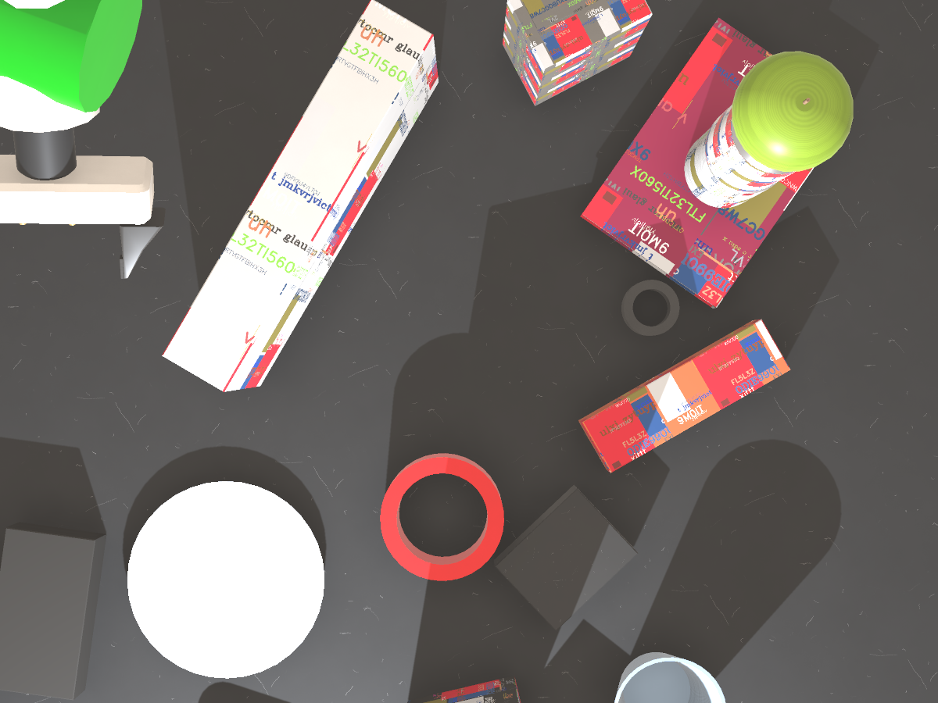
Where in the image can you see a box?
(684, 394)

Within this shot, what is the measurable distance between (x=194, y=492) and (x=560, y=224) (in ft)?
1.27

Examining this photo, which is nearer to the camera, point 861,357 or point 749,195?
point 749,195

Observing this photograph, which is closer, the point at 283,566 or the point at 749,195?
the point at 749,195

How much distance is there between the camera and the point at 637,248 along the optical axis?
1.26 meters

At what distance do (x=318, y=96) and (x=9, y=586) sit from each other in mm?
495

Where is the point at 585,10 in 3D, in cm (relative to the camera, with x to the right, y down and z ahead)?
(8.8, -25.7, 112.1)

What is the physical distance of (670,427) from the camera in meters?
1.24

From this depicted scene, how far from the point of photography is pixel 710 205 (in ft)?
4.13

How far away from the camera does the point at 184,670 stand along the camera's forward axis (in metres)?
1.28

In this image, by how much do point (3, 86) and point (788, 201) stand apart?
0.65 m

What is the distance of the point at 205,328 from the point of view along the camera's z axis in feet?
3.58

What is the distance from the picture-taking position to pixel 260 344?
1140mm

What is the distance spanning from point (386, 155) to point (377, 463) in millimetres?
265

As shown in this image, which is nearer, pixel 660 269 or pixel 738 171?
pixel 738 171

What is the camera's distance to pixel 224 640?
1276 millimetres

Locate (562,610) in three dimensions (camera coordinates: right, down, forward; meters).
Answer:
(0.078, 0.217, 1.246)

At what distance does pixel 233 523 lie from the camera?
127.9 cm
